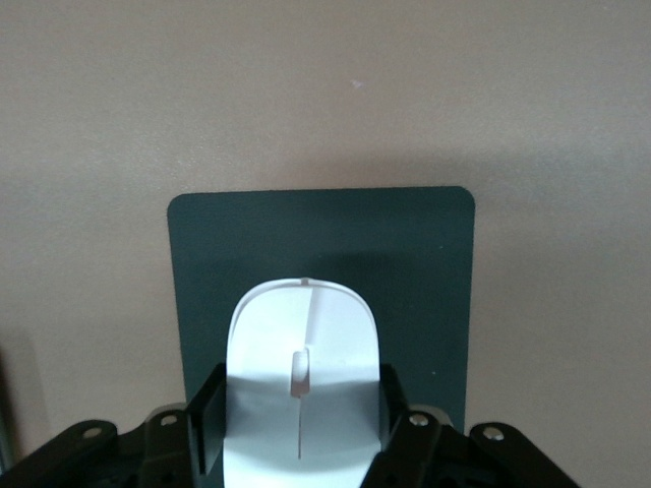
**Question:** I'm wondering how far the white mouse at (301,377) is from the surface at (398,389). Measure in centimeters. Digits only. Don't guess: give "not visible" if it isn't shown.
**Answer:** 3.4

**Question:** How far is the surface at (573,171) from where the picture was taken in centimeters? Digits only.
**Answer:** 21.5

